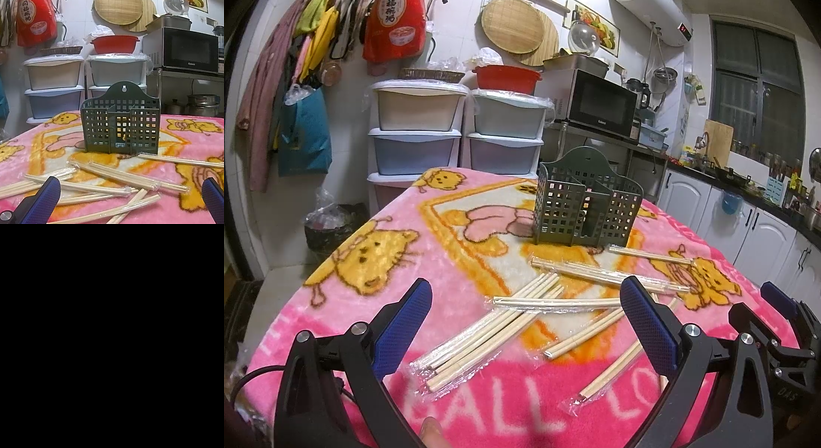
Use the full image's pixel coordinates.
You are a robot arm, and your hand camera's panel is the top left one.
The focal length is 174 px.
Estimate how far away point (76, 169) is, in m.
0.324
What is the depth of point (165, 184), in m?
0.255
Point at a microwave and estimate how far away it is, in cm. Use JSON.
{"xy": [187, 49], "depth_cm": 95.6}
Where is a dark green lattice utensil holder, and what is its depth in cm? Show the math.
Pixel: (121, 126)
Edges: (80, 115), (160, 120)
Apparent size = √((160 − 80)² + (120 − 115)²) = 80 px
Physical size ≈ 17.7 cm
Distance = focal length × physical size / apparent size = 174 × 17.7 / 80 = 38.5 cm
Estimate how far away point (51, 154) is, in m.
0.387
